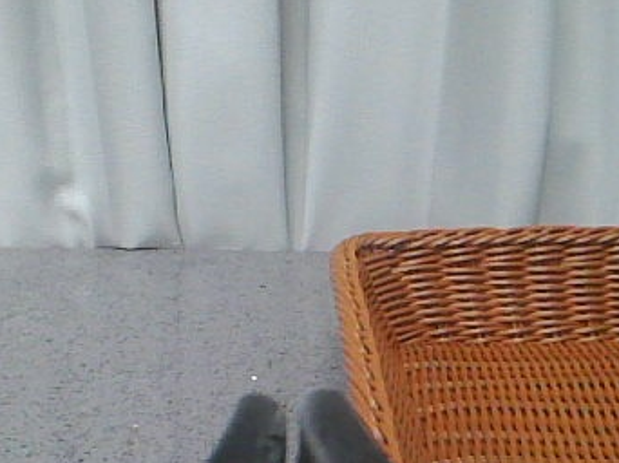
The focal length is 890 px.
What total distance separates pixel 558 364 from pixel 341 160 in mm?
235

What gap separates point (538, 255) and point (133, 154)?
299mm

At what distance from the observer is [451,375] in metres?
0.466

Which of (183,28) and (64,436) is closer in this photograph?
(64,436)

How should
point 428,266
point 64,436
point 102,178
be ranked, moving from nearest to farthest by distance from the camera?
point 64,436
point 428,266
point 102,178

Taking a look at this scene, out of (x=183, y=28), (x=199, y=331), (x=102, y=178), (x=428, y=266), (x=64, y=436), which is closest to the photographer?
(x=64, y=436)

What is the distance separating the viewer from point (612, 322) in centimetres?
51.1

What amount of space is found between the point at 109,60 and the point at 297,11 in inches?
5.30

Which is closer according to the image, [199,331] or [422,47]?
[199,331]

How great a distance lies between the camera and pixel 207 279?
0.624 meters

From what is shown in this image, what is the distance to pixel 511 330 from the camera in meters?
0.508

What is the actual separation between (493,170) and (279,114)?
0.524ft

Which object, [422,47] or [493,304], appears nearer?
[493,304]

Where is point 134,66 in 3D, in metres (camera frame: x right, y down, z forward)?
(-0.121, -0.115, 0.620)

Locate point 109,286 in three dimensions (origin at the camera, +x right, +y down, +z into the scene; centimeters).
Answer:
(-13.8, 3.8, 61.1)

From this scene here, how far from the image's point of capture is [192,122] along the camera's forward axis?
0.634 meters

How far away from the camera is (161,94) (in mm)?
633

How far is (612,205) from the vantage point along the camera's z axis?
2.149 feet

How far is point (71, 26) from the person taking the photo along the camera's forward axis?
2.000 ft

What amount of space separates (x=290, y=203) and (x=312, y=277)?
0.068 metres

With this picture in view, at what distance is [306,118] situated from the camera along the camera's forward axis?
64.2 cm

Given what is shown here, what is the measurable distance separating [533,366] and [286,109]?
0.265m

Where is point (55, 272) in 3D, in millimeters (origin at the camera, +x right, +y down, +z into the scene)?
(-182, 29, 635)
